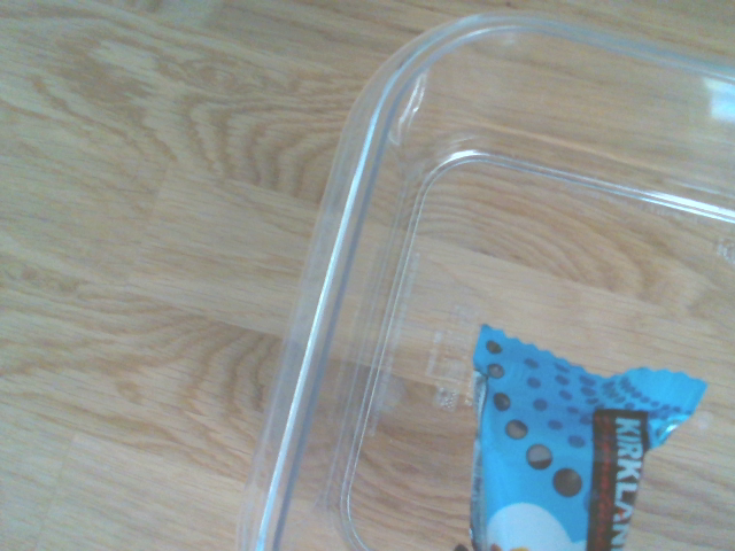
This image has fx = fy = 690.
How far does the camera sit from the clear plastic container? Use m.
0.257 m
